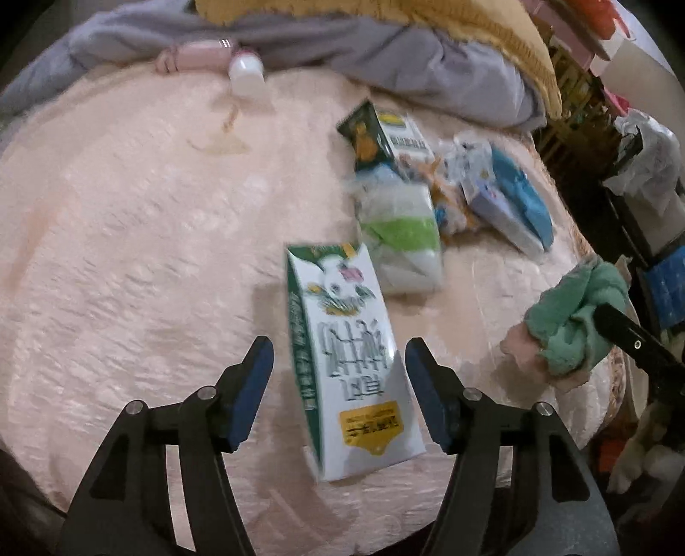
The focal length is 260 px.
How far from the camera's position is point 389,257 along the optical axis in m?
0.165

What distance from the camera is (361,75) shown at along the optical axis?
0.297 metres

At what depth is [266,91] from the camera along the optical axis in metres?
0.265

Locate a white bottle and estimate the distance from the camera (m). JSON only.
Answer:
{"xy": [246, 77], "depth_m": 0.230}

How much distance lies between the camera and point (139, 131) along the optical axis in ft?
0.661

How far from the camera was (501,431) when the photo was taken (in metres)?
0.060

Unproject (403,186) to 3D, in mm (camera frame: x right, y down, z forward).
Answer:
(47, -67, 180)

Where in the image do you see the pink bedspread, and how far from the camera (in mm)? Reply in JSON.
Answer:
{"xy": [129, 257], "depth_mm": 144}

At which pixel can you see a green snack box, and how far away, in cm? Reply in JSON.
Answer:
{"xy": [385, 133], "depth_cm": 23.7}

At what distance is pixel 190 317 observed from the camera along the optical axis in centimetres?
13.8

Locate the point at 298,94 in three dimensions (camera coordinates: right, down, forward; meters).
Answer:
(-0.054, -0.243, 0.283)

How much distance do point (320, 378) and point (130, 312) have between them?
0.128 meters

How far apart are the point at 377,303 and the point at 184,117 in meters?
0.300

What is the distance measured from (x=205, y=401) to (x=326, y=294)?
0.075 metres

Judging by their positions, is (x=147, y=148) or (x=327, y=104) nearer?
(x=147, y=148)

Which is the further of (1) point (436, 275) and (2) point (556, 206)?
(2) point (556, 206)

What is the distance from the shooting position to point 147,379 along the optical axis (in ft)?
0.369

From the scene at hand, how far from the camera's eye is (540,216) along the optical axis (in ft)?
0.666

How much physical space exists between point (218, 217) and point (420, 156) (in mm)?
190

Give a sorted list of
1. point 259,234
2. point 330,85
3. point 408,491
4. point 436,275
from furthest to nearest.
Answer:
point 330,85
point 259,234
point 436,275
point 408,491
